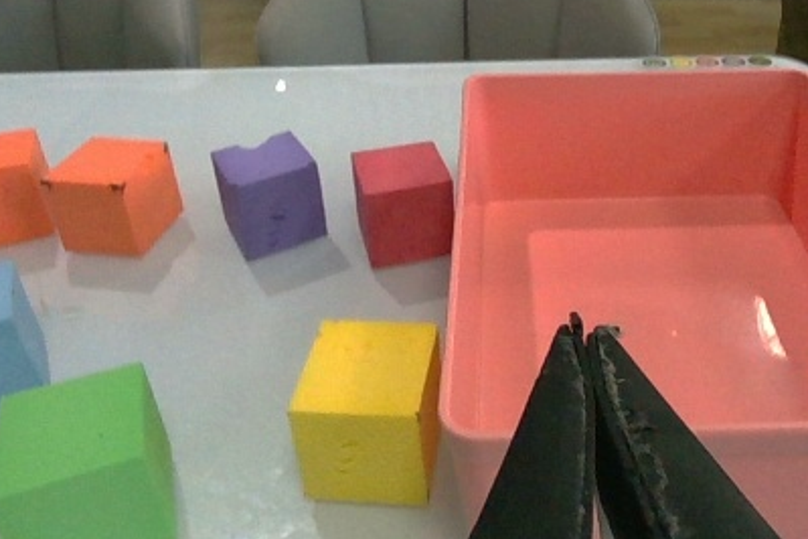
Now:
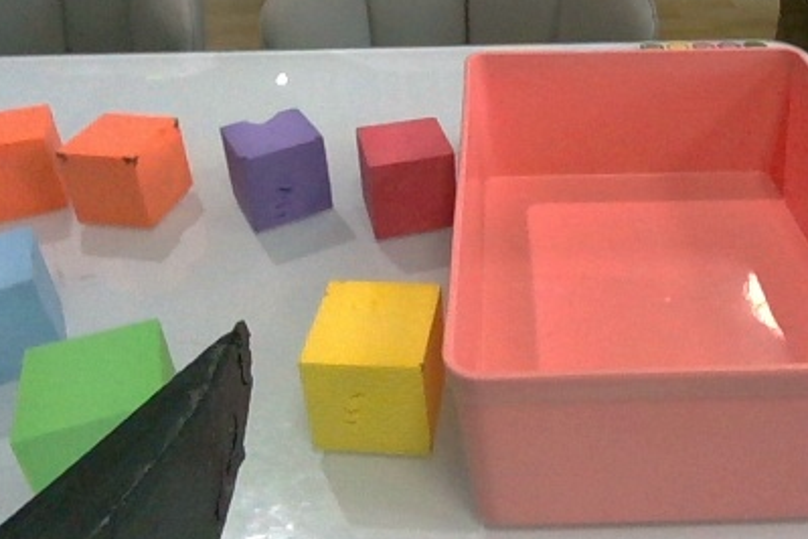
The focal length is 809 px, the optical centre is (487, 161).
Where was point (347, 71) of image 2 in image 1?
[343, 89]
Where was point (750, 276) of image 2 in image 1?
[759, 307]
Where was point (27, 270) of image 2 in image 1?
[7, 308]
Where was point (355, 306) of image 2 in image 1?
[348, 349]
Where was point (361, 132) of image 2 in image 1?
[356, 158]
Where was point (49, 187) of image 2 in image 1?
[35, 214]
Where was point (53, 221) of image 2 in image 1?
[39, 250]
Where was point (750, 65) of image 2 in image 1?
[756, 86]
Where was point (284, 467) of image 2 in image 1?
[273, 518]
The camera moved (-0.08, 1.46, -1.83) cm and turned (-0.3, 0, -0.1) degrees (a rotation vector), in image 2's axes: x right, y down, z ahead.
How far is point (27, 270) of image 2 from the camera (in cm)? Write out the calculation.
Same point in image 1: (7, 308)
Lens distortion: small
With the camera's turn undone = (7, 308) rotated by (0.3, 0, 0.1) degrees = (7, 303)
Shift in y = 303 - 270 = 33 px
Pixels from centre = 303 - 161 = 142 px
Depth = (focal length · move down - pixels from centre · move ahead) / shift = (809 · 1.46 - 142 · (-1.83)) / 33 = (1181.14 - (-259.86)) / 33 = 1441 / 33 = 43.7 cm
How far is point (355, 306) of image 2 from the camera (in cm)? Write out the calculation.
Same point in image 1: (348, 349)
Lens distortion: small
With the camera's turn undone = (348, 349) rotated by (0.3, 0, 0.1) degrees = (348, 344)
Shift in y = 344 - 306 = 38 px
Pixels from centre = 344 - 161 = 183 px
Depth = (focal length · move down - pixels from centre · move ahead) / shift = (809 · 1.46 - 183 · (-1.83)) / 38 = (1181.14 - (-334.89)) / 38 = 1516.03 / 38 = 39.9 cm
